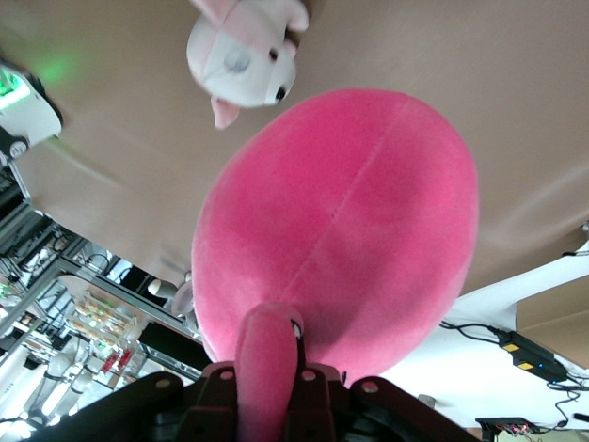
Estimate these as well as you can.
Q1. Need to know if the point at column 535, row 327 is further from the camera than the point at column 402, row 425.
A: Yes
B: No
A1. A: Yes

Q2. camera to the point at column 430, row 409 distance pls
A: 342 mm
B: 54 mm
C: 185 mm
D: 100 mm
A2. D: 100 mm

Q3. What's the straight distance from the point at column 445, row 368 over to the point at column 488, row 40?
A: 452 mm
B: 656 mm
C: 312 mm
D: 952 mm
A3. D: 952 mm

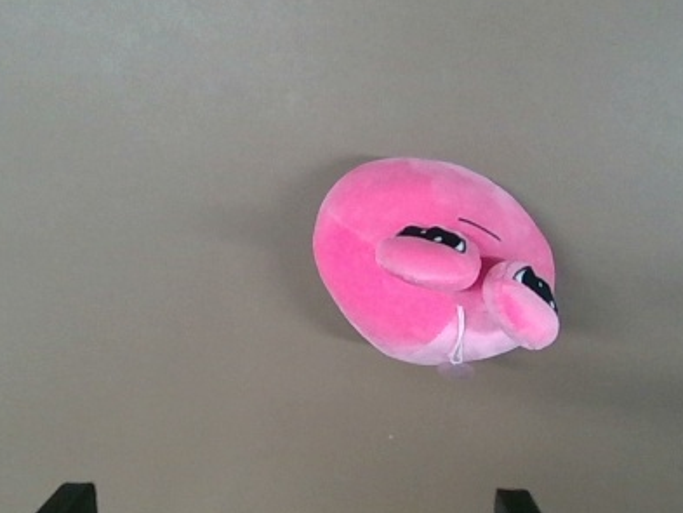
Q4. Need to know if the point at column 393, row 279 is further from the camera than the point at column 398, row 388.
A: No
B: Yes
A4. A: No

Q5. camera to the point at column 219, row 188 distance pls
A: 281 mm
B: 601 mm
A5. B: 601 mm

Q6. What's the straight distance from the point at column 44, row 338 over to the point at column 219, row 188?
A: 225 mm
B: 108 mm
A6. A: 225 mm

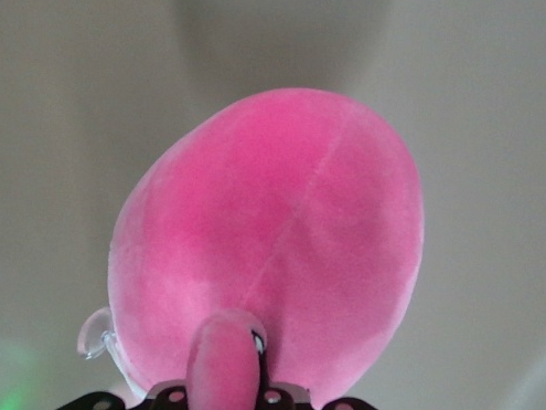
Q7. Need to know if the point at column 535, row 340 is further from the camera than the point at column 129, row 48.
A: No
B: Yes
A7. B: Yes

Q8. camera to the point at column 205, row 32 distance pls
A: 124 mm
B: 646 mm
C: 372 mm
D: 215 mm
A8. C: 372 mm

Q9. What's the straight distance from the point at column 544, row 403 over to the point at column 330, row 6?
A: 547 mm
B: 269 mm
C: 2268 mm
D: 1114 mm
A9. A: 547 mm

